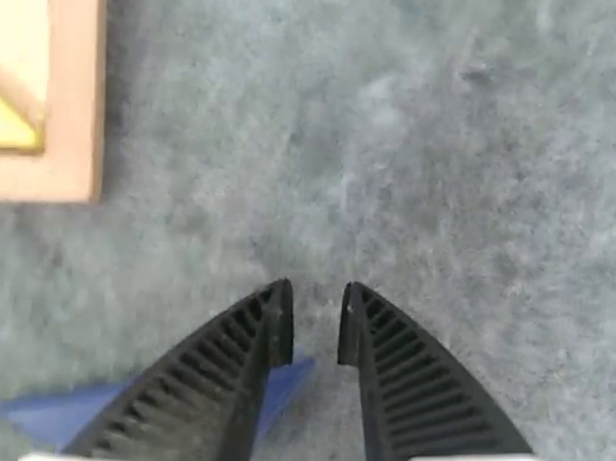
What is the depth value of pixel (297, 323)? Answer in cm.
Roughly 13.8 cm.
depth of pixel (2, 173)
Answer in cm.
About 11.6 cm.
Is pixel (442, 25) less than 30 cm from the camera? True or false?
true
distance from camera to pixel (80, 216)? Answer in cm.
Roughly 12.8 cm.
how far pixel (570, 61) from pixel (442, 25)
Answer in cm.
It's about 4.1 cm.
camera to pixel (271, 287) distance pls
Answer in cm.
About 12.2 cm from the camera.
